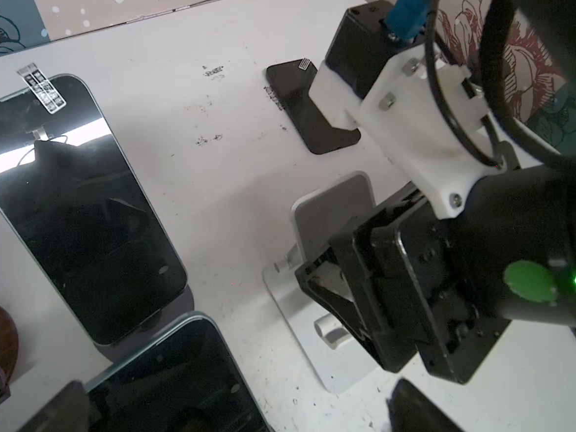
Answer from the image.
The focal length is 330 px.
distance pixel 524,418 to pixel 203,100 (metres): 0.429
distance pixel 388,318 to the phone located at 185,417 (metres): 0.099
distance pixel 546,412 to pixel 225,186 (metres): 0.335
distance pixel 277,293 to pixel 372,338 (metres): 0.155
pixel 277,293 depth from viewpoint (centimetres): 30.8
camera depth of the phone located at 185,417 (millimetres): 146
